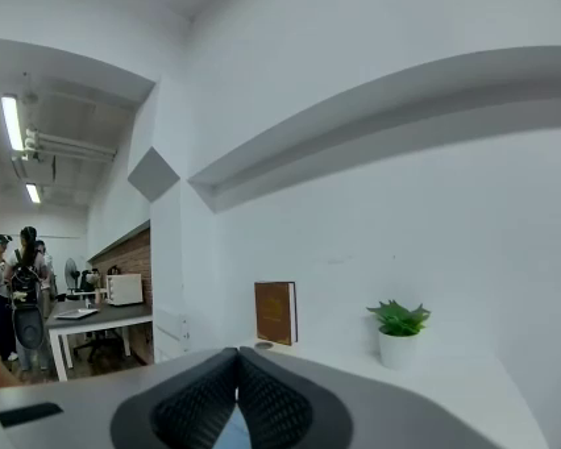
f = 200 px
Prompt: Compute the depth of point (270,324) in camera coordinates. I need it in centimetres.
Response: It's 66.8 cm away.

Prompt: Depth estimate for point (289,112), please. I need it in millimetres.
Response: That's 588 mm.

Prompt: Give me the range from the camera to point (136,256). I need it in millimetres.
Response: Depth: 1640 mm.

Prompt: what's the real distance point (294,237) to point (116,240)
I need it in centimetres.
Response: ~214.1 cm

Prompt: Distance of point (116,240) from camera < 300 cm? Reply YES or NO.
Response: YES

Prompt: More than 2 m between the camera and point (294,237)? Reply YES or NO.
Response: NO

